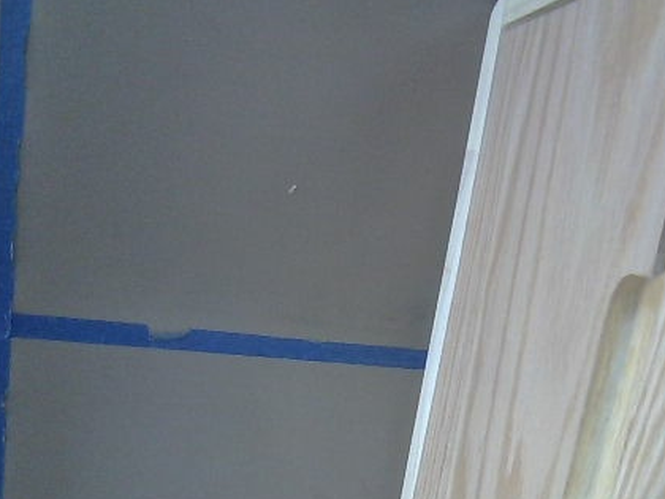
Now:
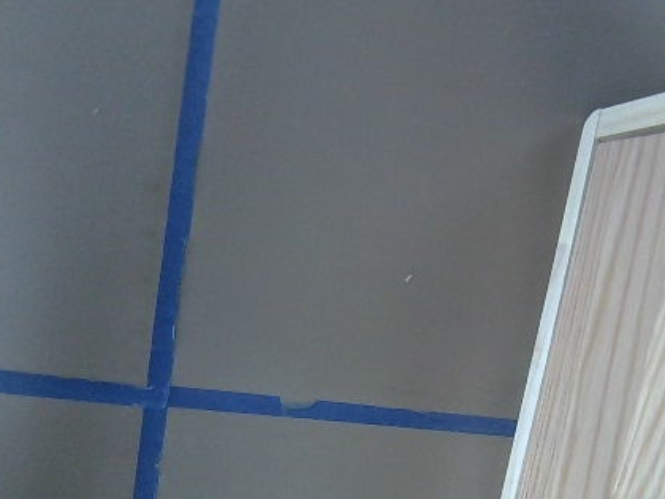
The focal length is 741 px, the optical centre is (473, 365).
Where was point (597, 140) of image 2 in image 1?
[504, 27]
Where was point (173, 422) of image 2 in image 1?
[19, 355]
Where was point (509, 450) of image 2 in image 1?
[419, 382]
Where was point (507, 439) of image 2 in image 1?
[414, 371]
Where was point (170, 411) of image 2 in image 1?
[14, 342]
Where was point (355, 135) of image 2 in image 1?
[219, 18]
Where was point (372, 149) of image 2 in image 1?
[241, 36]
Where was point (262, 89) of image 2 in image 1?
out of view
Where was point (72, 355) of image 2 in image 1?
out of view
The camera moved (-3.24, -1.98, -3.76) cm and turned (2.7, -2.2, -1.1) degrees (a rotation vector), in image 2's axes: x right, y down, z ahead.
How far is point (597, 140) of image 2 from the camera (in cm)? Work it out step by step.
Same point in image 1: (504, 27)
Lens distortion: small
Corrected for the turn = (504, 27) rotated by (-2.7, 2.2, 1.1) degrees = (538, 68)
Disparity in y = 68 − 140 = -72 px
Pixels from centre = 68 − 365 = -297 px
Depth = (focal length × move down − pixels from centre × move ahead) ÷ disparity = (741 × (-1.98) − (-297) × (-3.76)) ÷ (-72) = (-1467.18 − 1116.72) ÷ (-72) = -2583.9 ÷ (-72) = 35.9 cm
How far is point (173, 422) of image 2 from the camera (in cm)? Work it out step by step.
Same point in image 1: (19, 355)
Lens distortion: small
Corrected for the turn = (19, 355) rotated by (-2.7, 2.2, 1.1) degrees = (57, 382)
Disparity in x = 57 − 173 = -116 px
Pixels from centre = 57 − 473 = -416 px
Depth = (focal length × move right − pixels from centre × move ahead) ÷ disparity = (741 × (-3.24) − (-416) × (-3.76)) ÷ (-116) = (-2400.84 − 1564.16) ÷ (-116) = -3965 ÷ (-116) = 34.2 cm
